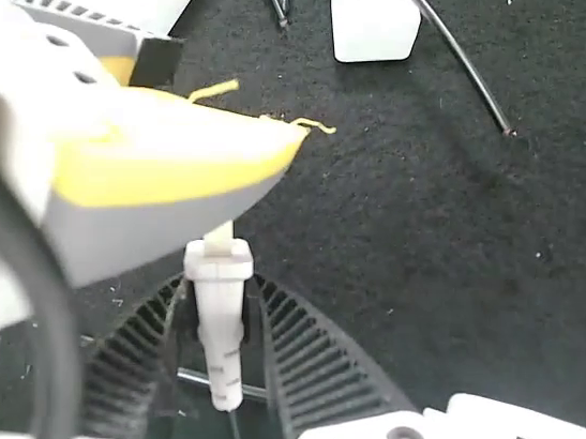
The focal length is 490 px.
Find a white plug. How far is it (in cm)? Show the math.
Position in the image: (375, 19)
Opposite edges: (332, 16), (420, 16)
Size in the image = 420 − 332 = 88 px
Actual size ≈ 3.3 cm
Distance = focal length × actual size / size in the image = 490 × 3.3 / 88 = 18.4 cm
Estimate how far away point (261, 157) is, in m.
0.093
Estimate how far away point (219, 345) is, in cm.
12.1
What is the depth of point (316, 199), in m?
0.180
